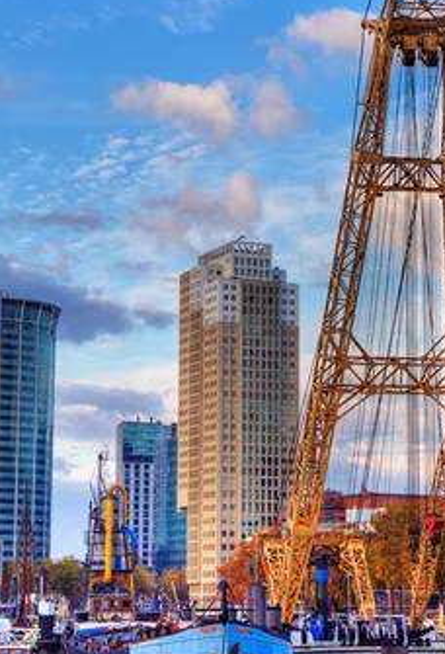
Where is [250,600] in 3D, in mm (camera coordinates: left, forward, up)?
(-1549, 78811, -14949)

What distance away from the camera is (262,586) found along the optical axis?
7218 cm

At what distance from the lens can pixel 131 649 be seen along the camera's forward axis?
63.3m

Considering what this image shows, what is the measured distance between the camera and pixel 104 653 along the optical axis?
73321 millimetres

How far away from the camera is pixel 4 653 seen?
259 feet

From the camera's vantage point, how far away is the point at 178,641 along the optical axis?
2306 inches

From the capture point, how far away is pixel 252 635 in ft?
191

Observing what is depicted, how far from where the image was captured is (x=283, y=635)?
2572 inches

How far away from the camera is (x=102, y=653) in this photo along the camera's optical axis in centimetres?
7427

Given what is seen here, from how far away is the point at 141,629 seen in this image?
6956cm
